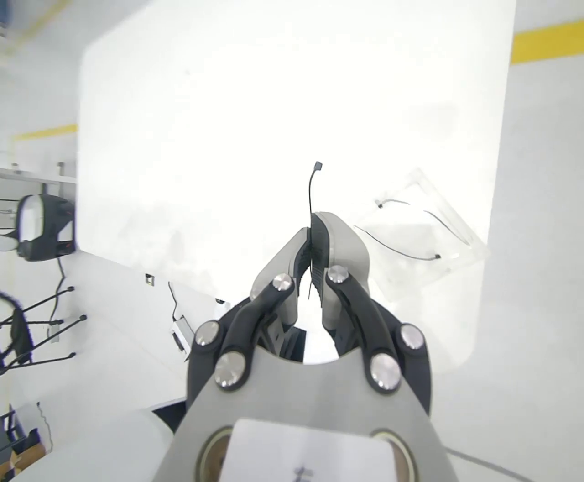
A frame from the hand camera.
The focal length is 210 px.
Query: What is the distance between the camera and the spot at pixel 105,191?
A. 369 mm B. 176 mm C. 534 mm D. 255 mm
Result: C. 534 mm
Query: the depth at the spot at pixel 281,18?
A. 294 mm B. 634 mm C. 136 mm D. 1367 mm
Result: A. 294 mm
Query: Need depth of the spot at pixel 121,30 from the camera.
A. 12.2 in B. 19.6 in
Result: B. 19.6 in
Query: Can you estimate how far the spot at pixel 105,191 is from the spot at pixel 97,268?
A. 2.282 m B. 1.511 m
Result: A. 2.282 m
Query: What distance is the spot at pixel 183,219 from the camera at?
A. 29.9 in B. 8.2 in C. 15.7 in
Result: C. 15.7 in
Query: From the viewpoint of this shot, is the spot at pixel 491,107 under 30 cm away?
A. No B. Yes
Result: B. Yes
